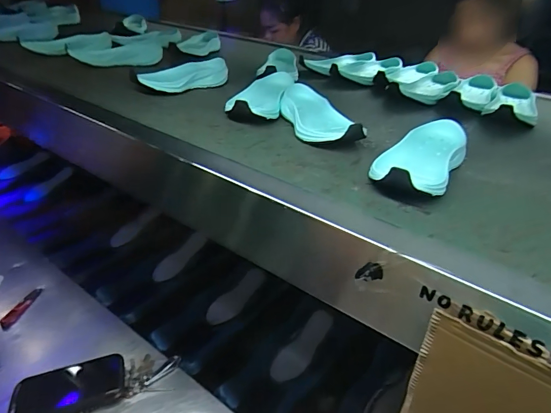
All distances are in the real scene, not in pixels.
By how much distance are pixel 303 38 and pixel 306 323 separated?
4.232 ft

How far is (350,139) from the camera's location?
0.514 meters

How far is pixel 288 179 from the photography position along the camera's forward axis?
0.443 meters

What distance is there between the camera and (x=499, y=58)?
123.0cm

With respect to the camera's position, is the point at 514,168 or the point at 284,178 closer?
the point at 284,178

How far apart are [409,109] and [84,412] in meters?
0.737

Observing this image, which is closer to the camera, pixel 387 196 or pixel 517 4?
pixel 387 196

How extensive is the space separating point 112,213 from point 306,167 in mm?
840

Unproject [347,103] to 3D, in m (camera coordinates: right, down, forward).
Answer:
(0.142, -0.202, 0.773)

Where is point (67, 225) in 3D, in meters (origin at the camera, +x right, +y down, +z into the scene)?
(-0.589, 0.054, 1.111)

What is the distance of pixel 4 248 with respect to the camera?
0.954 meters

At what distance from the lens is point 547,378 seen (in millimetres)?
282

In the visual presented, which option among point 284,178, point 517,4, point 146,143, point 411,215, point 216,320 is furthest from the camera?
point 517,4

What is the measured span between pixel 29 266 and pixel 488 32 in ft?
4.587

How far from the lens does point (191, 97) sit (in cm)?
71.5

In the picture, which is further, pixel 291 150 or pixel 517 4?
pixel 517 4

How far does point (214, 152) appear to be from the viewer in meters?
0.484

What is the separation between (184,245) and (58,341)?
1.107ft

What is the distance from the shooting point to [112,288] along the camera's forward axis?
0.917 meters

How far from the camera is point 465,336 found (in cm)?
31.3

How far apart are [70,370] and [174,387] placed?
173 millimetres

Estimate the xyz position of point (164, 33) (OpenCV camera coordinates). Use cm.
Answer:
(-29.7, -46.0, 104.6)

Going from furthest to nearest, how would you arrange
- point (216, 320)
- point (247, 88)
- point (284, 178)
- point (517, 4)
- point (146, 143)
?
point (517, 4)
point (216, 320)
point (247, 88)
point (146, 143)
point (284, 178)
